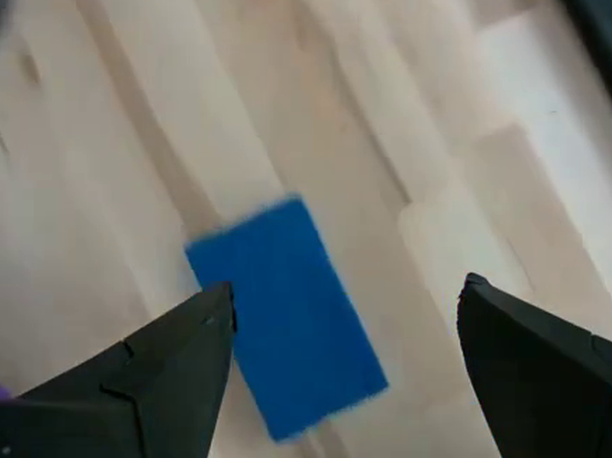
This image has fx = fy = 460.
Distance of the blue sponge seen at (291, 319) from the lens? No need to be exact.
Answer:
That's 221 millimeters.
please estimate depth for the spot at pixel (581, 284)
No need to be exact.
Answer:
It's roughly 243 millimeters from the lens.
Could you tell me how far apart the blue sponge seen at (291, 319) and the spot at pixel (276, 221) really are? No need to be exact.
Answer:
Best guess: 48 millimeters.
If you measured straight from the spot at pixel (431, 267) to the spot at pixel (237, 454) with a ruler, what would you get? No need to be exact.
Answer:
approx 137 millimeters
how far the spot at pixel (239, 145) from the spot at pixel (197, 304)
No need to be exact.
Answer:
About 163 millimeters.
